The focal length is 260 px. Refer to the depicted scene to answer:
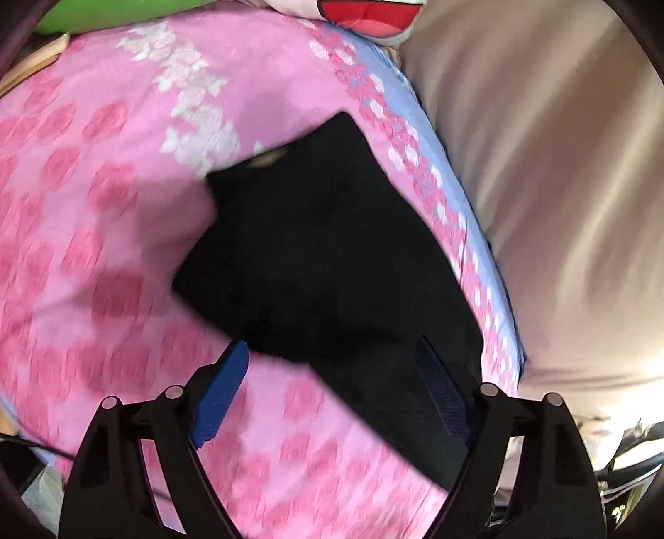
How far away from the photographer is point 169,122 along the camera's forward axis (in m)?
0.128

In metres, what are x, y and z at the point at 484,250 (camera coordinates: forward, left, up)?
(0.504, -0.351, 0.045)

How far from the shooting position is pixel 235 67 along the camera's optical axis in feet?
0.547

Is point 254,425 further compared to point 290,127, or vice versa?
point 290,127

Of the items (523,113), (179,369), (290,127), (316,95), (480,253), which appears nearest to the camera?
(179,369)

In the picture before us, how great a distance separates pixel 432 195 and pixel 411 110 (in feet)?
0.590

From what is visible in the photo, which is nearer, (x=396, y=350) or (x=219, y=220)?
(x=219, y=220)

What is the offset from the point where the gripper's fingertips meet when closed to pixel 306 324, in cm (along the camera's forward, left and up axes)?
(3.7, 1.5, -0.2)

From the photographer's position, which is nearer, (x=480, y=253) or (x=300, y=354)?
(x=300, y=354)

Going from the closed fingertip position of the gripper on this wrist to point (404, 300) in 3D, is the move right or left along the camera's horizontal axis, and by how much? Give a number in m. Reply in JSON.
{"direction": "right", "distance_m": 0.066}

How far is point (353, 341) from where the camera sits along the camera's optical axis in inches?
7.33

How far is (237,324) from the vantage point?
146 millimetres

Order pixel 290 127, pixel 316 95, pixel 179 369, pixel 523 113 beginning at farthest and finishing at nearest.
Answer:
pixel 523 113
pixel 316 95
pixel 290 127
pixel 179 369

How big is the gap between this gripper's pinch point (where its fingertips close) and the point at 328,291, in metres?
0.052

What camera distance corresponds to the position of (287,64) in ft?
0.690

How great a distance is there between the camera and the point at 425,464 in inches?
9.38

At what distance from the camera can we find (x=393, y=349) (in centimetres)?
20.6

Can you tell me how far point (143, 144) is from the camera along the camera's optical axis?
116 mm

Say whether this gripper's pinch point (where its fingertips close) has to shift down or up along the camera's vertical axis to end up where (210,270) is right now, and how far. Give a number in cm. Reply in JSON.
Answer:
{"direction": "up", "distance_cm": 3.4}

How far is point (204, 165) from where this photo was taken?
145 millimetres

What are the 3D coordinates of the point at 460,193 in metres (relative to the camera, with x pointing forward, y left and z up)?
(0.462, -0.268, 0.159)

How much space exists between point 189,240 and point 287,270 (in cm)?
6.4

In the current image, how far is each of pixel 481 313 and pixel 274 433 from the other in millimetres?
455

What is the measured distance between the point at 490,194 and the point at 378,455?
49.2 centimetres

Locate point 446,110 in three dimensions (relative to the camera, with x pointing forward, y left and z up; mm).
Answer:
(385, -224, 308)

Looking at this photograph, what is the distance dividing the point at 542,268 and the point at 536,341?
286 mm

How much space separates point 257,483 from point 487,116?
573 millimetres
